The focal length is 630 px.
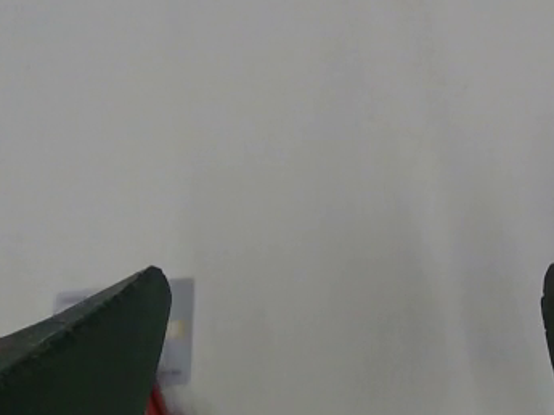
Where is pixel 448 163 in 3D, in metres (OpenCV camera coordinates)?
(0.086, -0.022, 0.306)

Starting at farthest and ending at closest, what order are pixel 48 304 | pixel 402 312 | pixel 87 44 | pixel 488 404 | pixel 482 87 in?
1. pixel 87 44
2. pixel 48 304
3. pixel 482 87
4. pixel 402 312
5. pixel 488 404

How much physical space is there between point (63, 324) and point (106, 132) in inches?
11.71

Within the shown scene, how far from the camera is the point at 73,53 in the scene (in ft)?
1.396

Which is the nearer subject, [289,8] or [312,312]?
[312,312]

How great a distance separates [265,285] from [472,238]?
0.106 meters

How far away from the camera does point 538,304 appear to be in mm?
268

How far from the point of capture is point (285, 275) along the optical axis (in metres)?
0.320

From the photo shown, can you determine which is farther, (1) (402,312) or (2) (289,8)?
(2) (289,8)

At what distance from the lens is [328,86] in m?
0.346

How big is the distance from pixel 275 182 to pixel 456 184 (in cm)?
9.6

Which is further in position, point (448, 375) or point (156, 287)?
point (448, 375)

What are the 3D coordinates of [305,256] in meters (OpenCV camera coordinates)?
(0.015, 0.025, 0.319)

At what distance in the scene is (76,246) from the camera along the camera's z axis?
0.374m

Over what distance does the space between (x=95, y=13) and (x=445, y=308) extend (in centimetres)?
30.0

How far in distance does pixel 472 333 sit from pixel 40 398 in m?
0.219

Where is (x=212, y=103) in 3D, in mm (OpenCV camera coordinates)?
(-36, -60, 372)

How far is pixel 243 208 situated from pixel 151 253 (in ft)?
0.185

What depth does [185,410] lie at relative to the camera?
0.317m

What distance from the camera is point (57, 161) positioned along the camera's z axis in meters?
0.401

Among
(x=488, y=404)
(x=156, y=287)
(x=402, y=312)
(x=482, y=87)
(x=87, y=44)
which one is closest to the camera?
(x=156, y=287)

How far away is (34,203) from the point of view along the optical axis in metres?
0.396

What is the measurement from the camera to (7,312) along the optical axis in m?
0.377
